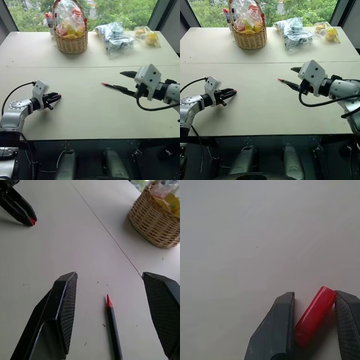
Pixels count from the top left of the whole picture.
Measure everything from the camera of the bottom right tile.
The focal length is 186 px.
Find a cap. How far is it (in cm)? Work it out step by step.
Pixel: (315, 315)
Opposite edges: (297, 343), (331, 289)
Apparent size = √((331 - 297)² + (343 - 289)²) = 64 px
True size ≈ 3.2 cm
Distance from the camera = focal length · true size / apparent size = 186 · 3.2 / 64 = 9.3 cm
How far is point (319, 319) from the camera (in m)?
0.09
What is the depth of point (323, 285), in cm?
11.1
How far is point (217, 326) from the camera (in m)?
0.10
